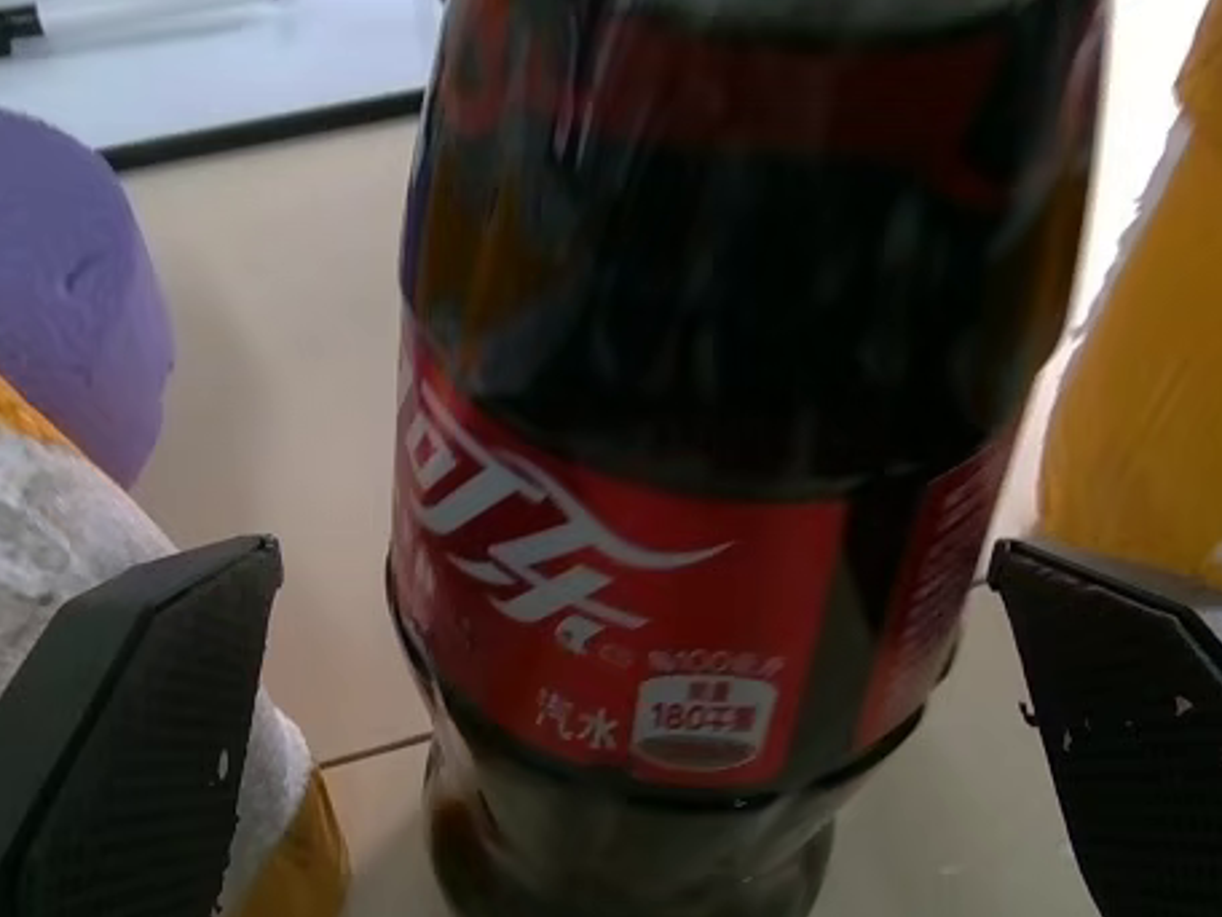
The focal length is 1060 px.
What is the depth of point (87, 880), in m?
0.064
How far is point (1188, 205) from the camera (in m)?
0.137
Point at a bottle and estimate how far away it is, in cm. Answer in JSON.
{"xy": [751, 178], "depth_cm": 6.1}
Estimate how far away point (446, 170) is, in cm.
7.2
